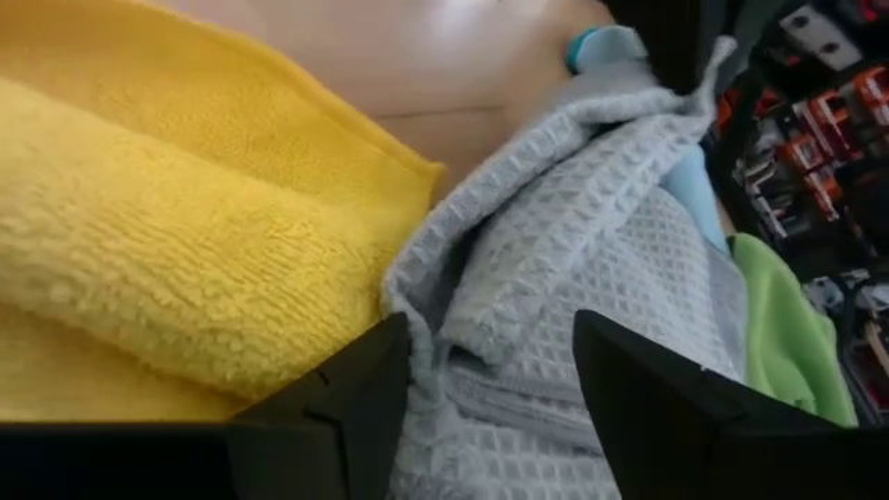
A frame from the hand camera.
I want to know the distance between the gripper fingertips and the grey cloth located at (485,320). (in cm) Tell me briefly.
Right now, the grey cloth located at (485,320) is 0.4 cm from the gripper tips.
